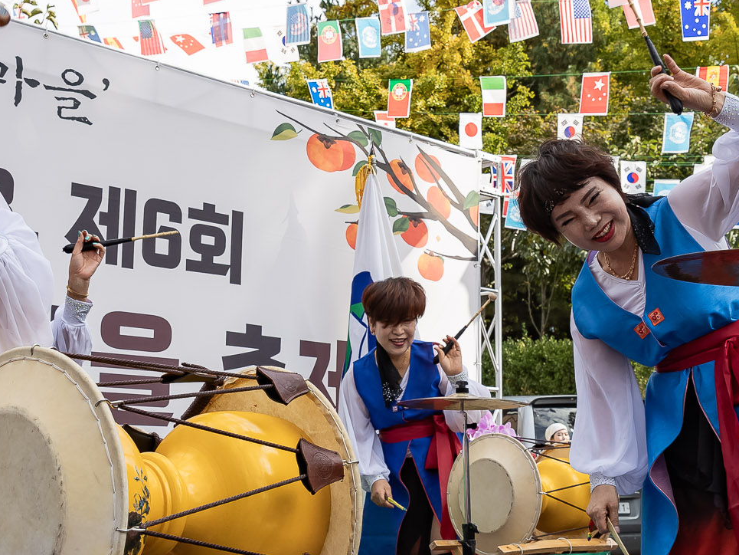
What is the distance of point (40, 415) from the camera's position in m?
1.49

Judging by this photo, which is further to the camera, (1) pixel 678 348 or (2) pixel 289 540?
(1) pixel 678 348

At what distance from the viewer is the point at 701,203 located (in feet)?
8.27

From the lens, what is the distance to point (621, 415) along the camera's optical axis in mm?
2788

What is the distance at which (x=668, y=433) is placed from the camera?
2680mm

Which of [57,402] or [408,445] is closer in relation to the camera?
[57,402]

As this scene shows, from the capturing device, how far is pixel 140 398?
5.64 feet

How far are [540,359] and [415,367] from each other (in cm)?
1055

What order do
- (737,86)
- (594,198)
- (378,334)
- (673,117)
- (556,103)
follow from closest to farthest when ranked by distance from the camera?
(594,198) < (378,334) < (673,117) < (737,86) < (556,103)

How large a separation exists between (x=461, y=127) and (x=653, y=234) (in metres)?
5.71

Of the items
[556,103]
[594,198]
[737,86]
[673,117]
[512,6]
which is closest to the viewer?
[594,198]

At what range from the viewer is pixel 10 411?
5.02 feet

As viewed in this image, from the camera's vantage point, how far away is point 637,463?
2742 mm

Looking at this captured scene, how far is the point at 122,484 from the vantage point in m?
1.37

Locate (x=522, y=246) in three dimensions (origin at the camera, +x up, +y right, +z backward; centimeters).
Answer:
(44, 221, -1665)

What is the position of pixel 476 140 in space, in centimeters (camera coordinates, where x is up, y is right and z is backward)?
(100, 78, -847)

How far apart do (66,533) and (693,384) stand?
1.68m

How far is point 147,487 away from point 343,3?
16.5 metres

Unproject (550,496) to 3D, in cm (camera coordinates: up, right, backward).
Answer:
(-96, 79, -505)

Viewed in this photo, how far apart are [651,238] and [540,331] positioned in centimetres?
1587

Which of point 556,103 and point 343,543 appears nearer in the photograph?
point 343,543

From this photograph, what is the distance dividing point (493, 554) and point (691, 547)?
1.78 m

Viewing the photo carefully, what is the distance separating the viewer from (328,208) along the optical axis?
17.6 ft
